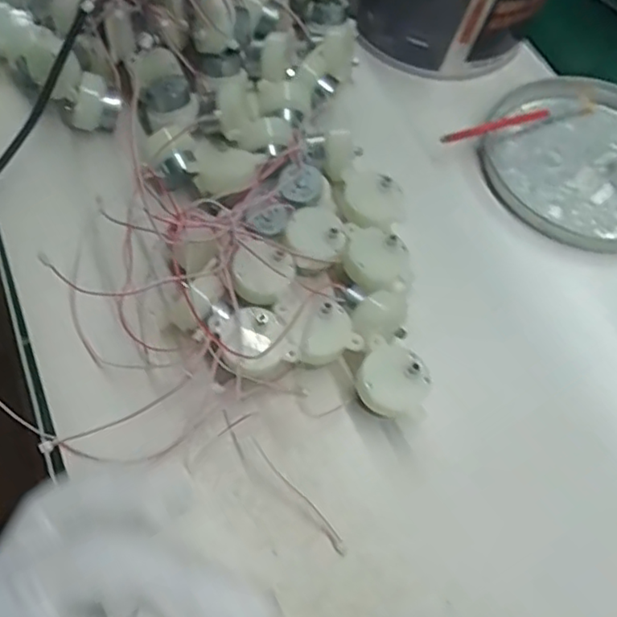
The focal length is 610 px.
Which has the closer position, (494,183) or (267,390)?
(267,390)

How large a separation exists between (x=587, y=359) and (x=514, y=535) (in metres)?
0.107

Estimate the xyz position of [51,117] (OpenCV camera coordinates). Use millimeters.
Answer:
(-159, -116, 361)

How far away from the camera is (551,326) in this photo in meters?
0.354

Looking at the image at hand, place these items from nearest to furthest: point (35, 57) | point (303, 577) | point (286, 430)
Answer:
point (303, 577) < point (286, 430) < point (35, 57)

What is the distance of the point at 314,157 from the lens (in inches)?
14.23

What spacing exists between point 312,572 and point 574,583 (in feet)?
0.388

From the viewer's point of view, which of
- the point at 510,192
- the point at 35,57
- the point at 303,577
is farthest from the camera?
the point at 510,192

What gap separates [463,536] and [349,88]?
28.0 cm

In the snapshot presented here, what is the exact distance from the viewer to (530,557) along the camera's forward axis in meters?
0.295

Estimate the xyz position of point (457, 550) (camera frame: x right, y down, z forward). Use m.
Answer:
(0.065, 0.111, 0.289)

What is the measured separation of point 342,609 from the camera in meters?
0.263

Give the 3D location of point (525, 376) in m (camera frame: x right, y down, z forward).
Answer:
(0.109, 0.037, 0.340)

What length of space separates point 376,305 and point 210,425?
0.326ft

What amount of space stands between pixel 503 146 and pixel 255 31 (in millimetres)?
173

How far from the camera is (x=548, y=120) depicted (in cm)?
43.0

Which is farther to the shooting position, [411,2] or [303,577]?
[411,2]

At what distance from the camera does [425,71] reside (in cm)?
44.2

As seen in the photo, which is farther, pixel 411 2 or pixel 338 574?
pixel 411 2

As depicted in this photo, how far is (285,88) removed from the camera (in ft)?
1.224

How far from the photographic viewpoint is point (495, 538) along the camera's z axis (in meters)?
0.296

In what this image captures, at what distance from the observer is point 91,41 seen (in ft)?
1.190

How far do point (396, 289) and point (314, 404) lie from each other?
0.237ft
